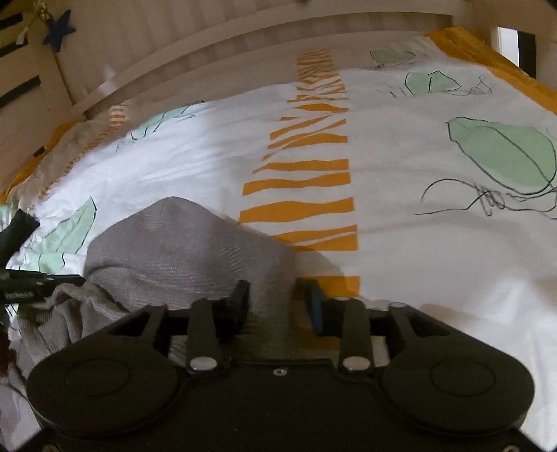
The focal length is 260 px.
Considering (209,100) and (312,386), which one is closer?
(312,386)

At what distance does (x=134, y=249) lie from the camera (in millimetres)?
177

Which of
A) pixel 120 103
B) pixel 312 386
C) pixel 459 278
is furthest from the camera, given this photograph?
pixel 120 103

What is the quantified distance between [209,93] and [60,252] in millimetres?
551

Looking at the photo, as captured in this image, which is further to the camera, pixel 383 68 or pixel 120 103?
pixel 120 103

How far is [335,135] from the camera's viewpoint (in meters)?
0.262

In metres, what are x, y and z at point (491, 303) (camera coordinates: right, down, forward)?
(0.110, 0.038, 0.099)

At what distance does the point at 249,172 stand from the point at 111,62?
3.687 feet

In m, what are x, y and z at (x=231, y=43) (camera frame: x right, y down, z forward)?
(-0.175, -0.661, 0.723)

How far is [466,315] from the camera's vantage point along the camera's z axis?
0.102 m

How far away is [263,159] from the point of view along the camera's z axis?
27.6 centimetres

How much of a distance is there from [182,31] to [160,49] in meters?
0.122

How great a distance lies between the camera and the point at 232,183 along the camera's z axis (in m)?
0.263

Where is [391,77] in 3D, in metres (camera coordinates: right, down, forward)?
(0.208, -0.292, 0.395)

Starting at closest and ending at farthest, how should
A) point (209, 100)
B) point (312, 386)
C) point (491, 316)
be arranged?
point (312, 386) → point (491, 316) → point (209, 100)

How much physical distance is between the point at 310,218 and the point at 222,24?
868mm

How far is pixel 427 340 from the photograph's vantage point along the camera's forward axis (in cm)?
6.1

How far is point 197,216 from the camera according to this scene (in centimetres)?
19.4

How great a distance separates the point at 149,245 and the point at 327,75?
1.641 feet

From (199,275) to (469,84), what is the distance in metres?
0.472

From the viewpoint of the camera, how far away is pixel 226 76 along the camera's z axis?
26.95 inches

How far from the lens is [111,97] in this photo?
884 mm

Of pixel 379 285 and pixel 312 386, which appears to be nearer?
pixel 312 386
